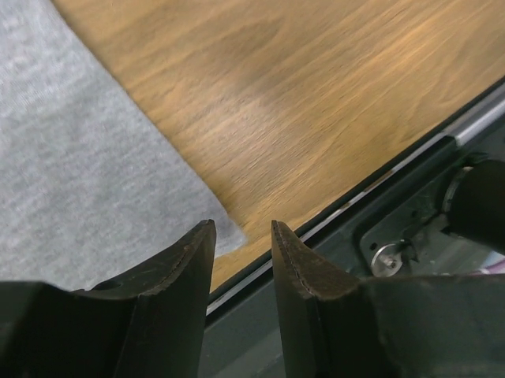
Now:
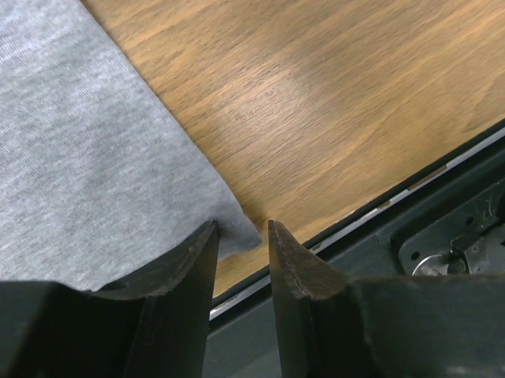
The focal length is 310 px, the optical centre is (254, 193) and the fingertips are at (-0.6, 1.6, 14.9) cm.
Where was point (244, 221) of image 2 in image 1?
[230, 225]
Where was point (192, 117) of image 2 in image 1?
[183, 140]
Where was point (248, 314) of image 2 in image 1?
[236, 310]
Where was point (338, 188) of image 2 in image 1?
[306, 193]
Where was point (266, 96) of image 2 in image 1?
[242, 120]
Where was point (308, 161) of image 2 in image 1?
[279, 172]
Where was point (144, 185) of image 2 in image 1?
[143, 198]
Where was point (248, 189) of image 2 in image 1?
[232, 197]
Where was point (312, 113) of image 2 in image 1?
[279, 133]
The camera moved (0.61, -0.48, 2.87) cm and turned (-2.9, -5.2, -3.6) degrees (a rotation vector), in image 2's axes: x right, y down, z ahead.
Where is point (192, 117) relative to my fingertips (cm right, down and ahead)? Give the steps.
In image 1: (183, 140)
Lens distortion: small
Without the rotation = (183, 140) rotated by (2.9, 5.2, 3.6) degrees = (215, 121)
Disparity in x = 215 - 192 = 23 px
Pixels from centre = 215 - 254 = -39 px
Depth = (focal length * move right - pixels from centre * move ahead) / disparity = (310 * 0.61 - (-39) * 2.87) / 23 = (189.1 - (-111.93)) / 23 = 301.03 / 23 = 13.1 cm
Right of the camera = (x - centre x) * depth / focal length = (192 - 254) * 13.1 / 310 = -2.6 cm
Down from the camera = (y - centre y) * depth / focal length = (117 - 193) * 13.1 / 310 = -3.2 cm
Offset = (right, down, depth) - fingertips = (-2.6, -3.2, 13.1) - (-0.6, 1.6, 14.9) = (-2.0, -4.8, -1.8) cm
If I closed now, would that point be between the fingertips? no
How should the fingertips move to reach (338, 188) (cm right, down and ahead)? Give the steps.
In image 1: (306, 193)
Lens distortion: small
Without the rotation = (306, 193) rotated by (2.9, 5.2, 3.6) degrees = (336, 181)
Disparity in y = 181 - 188 = -7 px, too small to triangulate
Depth: about 16.2 cm
Right of the camera = (x - centre x) * depth / focal length = (338 - 254) * 16.2 / 310 = 4.4 cm
Down from the camera = (y - centre y) * depth / focal length = (188 - 193) * 16.2 / 310 = -0.3 cm
Offset = (right, down, depth) - fingertips = (4.4, -0.3, 16.2) - (-0.6, 1.6, 14.9) = (5.0, -1.9, 1.3) cm
If I closed now, would that point be between the fingertips? no
